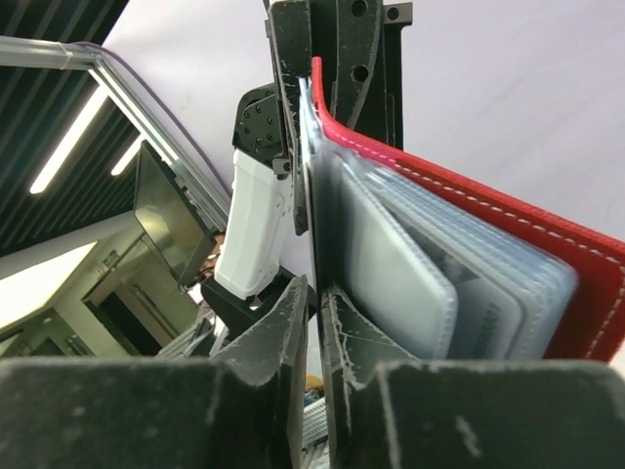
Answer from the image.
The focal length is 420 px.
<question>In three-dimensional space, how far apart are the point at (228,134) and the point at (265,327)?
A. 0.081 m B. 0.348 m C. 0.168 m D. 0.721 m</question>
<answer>D. 0.721 m</answer>
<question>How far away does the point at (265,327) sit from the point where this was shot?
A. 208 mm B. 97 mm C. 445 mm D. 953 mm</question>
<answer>B. 97 mm</answer>
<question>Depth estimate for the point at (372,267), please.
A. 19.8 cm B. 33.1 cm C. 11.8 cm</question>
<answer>C. 11.8 cm</answer>
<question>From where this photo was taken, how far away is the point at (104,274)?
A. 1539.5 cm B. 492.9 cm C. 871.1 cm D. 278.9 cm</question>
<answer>B. 492.9 cm</answer>
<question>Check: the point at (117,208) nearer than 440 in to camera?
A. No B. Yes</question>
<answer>B. Yes</answer>
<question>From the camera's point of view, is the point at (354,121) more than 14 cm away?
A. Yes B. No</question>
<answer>A. Yes</answer>
